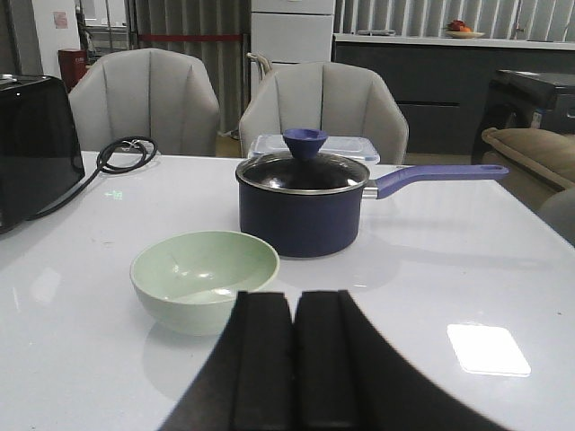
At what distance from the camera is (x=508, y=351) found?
402mm

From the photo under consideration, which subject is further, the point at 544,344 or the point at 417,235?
the point at 417,235

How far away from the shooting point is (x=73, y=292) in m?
0.466

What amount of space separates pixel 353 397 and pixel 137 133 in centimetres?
161.8

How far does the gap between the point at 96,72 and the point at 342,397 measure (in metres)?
1.634

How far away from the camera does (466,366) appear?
382 millimetres

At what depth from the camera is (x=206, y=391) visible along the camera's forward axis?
3.08 inches

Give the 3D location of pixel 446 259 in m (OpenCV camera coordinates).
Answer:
(0.203, 0.069, 0.558)

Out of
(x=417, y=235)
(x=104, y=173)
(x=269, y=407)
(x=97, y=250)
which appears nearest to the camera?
(x=269, y=407)

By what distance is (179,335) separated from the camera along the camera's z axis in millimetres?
409

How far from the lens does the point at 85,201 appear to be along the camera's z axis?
693mm

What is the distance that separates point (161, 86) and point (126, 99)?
0.425 feet

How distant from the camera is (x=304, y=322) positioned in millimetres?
101

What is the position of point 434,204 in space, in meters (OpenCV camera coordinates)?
(0.247, -0.001, 0.732)

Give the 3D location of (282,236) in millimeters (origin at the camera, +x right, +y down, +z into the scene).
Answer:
(-2, 38, 532)

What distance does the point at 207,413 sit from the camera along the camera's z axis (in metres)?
0.073

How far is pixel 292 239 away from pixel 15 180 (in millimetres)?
364

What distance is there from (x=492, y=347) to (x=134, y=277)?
0.331 m

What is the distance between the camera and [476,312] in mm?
457

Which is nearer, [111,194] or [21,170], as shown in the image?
[21,170]

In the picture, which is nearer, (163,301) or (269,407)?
(269,407)

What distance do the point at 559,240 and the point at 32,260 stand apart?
2.255 ft

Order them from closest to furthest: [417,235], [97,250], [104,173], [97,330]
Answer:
[97,330]
[97,250]
[417,235]
[104,173]
